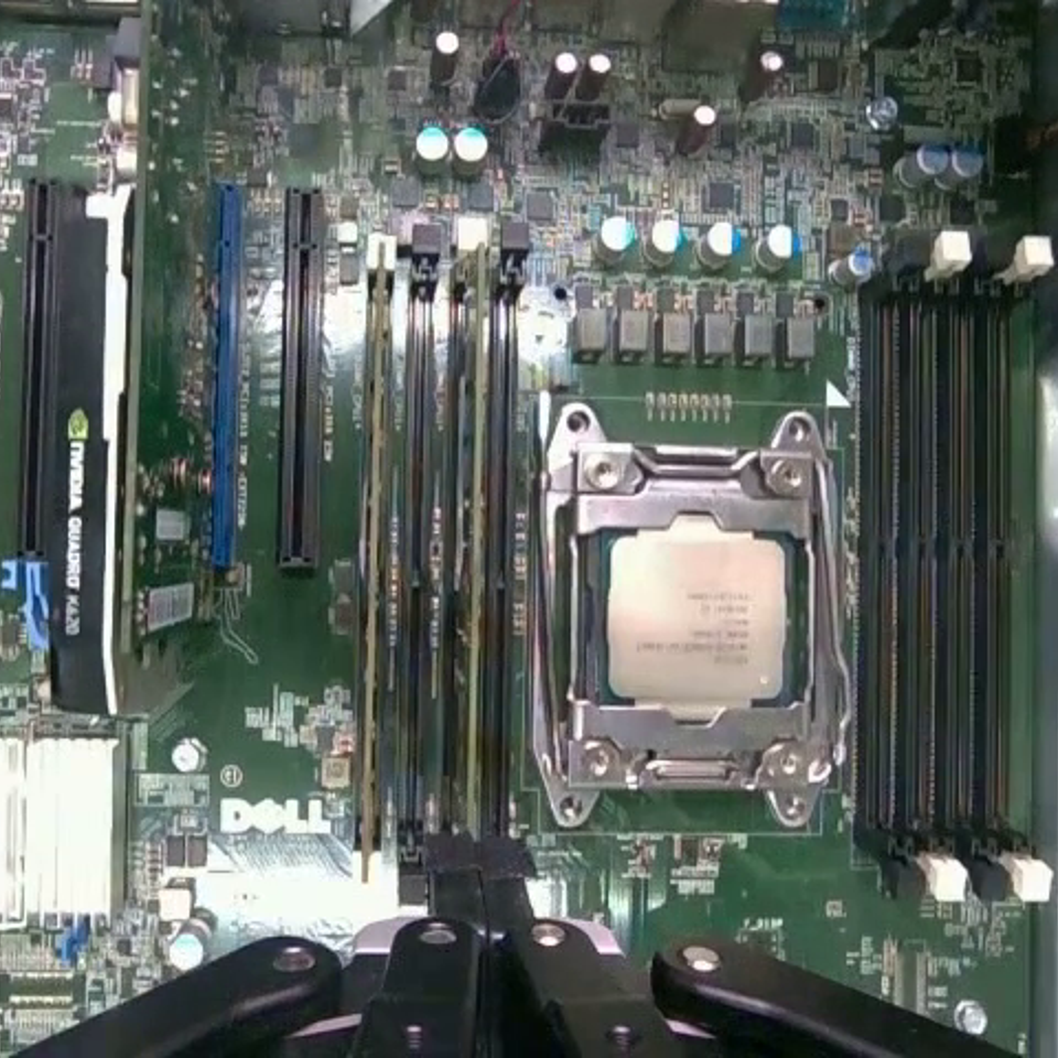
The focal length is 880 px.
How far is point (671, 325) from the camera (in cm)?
21.1
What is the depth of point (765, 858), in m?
0.215
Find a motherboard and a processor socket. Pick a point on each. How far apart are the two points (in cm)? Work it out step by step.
Motherboard: at (303, 439), depth ≈ 21.0 cm
Processor socket: at (691, 671), depth ≈ 20.8 cm
Offset in the image plane ≈ 10.8 cm
Depth offset = 21.0 − 20.8 = 0.2 cm
Total distance = √(offset in the image plane² + depth offset²) = √(10.8² + 0.2²) = 10.8 cm
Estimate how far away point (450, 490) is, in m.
0.212
